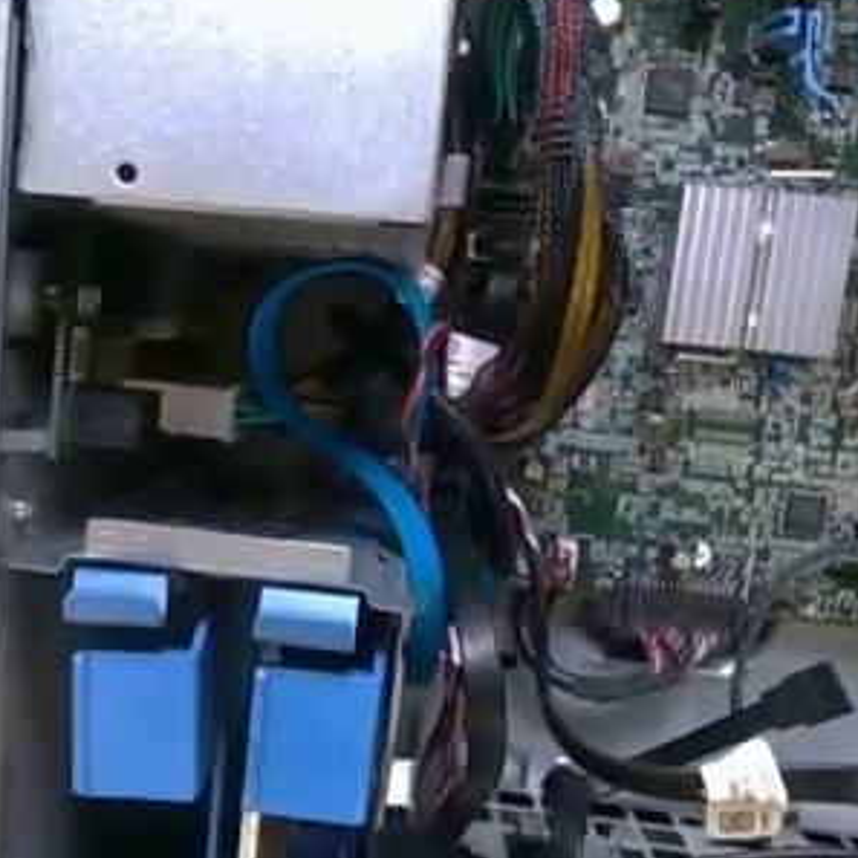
estimated width of the silver finned heatsink @ 761,273 = 0.042 m
